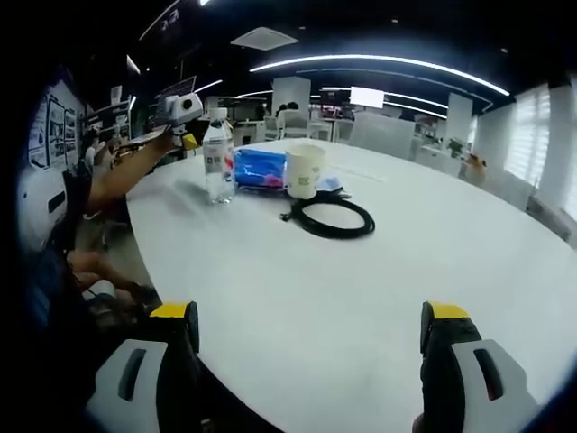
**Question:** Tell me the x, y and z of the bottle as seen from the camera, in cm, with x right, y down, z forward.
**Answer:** -15.1, -13.5, 29.2

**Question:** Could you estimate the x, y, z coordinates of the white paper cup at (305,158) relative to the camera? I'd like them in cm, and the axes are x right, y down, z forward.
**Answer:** 0.1, -9.7, 28.8

